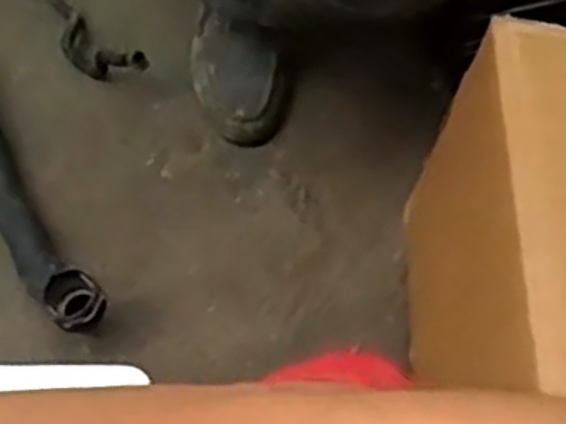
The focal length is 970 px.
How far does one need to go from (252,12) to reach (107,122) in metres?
0.203

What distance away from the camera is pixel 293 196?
1.018m

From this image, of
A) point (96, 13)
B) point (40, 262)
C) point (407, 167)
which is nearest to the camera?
point (40, 262)

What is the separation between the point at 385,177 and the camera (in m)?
1.038

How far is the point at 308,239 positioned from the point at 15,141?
324mm

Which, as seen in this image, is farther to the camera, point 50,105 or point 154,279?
point 50,105

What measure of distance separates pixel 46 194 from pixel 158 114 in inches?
6.57

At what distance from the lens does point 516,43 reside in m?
0.716

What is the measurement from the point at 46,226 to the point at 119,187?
0.096 meters

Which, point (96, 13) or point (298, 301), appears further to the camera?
point (96, 13)

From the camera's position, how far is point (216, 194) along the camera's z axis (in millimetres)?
1026

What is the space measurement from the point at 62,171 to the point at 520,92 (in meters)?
0.526

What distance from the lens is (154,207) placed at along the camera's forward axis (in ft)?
3.324

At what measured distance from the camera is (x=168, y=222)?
1.007 meters

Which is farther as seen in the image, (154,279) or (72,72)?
(72,72)

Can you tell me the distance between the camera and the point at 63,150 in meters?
1.037

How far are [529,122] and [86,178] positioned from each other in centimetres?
52.2

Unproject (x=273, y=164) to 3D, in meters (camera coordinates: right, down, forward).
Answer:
(-0.010, -0.050, 1.026)

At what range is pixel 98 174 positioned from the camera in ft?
3.369

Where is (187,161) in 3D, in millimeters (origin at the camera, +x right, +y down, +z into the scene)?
(-103, -54, 1046)

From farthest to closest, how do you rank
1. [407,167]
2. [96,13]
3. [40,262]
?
[96,13] → [407,167] → [40,262]

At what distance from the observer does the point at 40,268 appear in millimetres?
960

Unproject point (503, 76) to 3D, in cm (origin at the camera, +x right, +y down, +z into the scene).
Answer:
(15.6, -9.5, 68.9)
